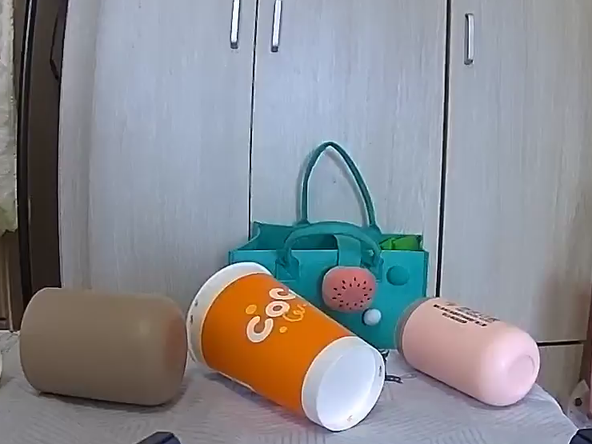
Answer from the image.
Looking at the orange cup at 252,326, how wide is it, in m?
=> 0.07
